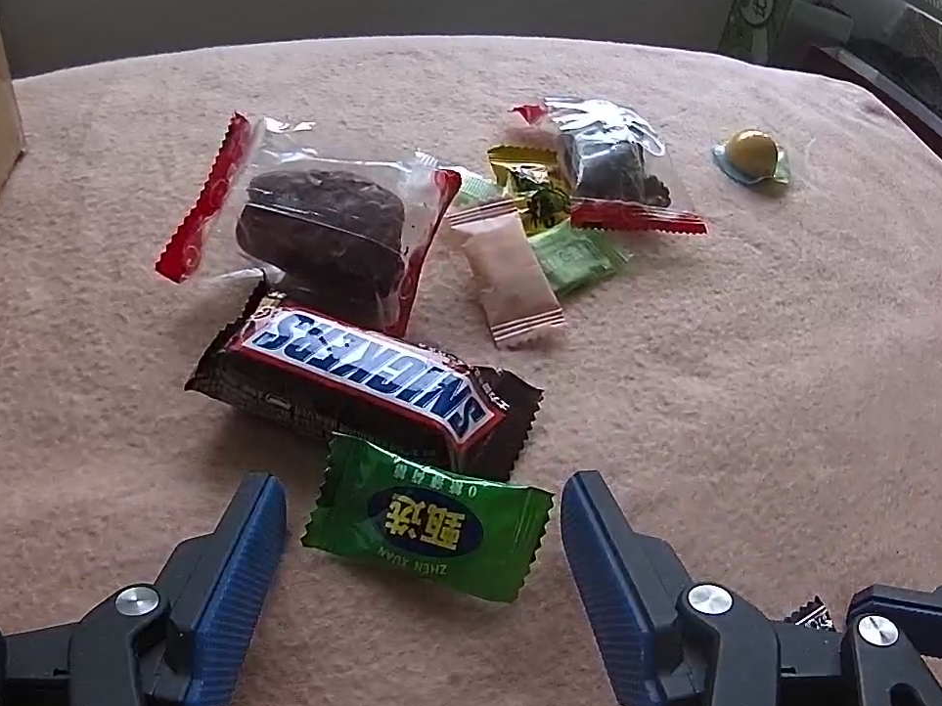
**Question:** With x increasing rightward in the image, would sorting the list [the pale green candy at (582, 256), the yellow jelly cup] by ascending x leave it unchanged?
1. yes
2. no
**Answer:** 1

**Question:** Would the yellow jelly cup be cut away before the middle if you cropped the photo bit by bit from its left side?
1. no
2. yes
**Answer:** 1

